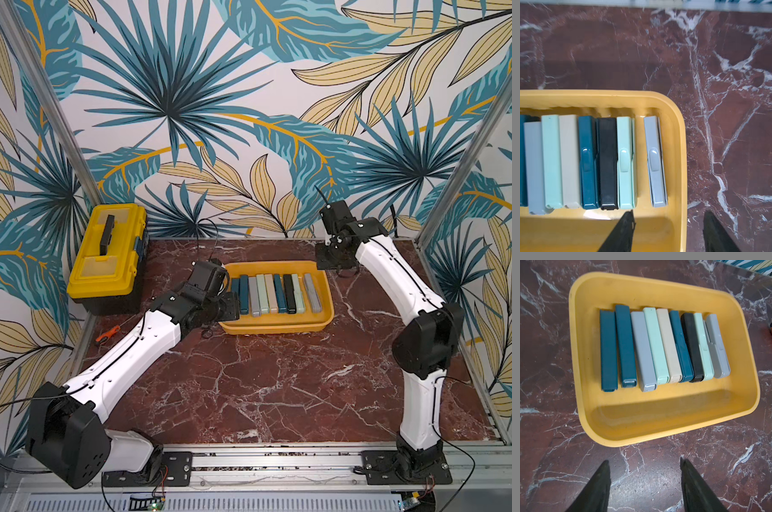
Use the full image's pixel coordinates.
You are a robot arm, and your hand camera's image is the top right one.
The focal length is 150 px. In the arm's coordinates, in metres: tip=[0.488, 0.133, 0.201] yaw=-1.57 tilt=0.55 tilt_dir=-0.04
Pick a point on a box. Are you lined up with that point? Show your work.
Box: at (679, 144)
Going straight down, the gripper lands at: (665, 173)
Offset right in the image ≈ 0.019 m
Offset up in the image ≈ 0.045 m
Image right, in the arm's axes = (cos(yaw), sin(yaw)) = (cos(-1.57), sin(-1.57)) = (0.001, -1.000)
Image up, in the arm's axes = (-sin(yaw), cos(yaw)) = (1.000, 0.001)
Move = offset right × image right + offset up × image up = 0.019 × (0.001, -1.000) + 0.045 × (1.000, 0.001) = (0.045, -0.019) m
Target = tip + move = (0.488, 0.133) + (0.045, -0.019) = (0.533, 0.114) m
Distance to move = √(0.045² + (-0.019)²) = 0.049 m
Lined up (within 0.02 m)? 0.049 ≥ 0.02, so no
